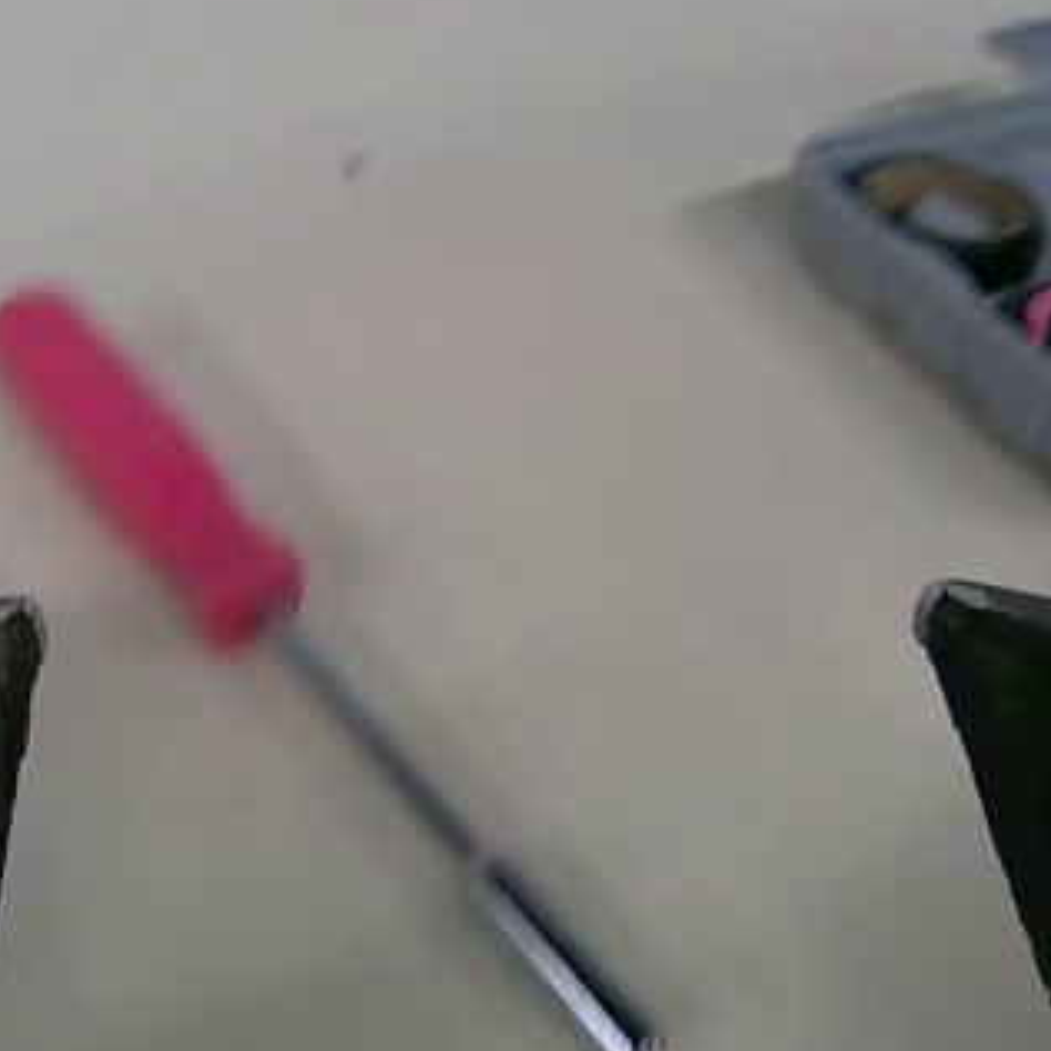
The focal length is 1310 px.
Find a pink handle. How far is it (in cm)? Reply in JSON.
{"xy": [138, 457], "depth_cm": 22.3}
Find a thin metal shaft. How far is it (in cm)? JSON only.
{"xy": [610, 1019], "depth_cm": 16.3}
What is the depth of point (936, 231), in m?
0.273
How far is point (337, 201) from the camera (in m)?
0.295
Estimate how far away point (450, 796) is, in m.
0.186
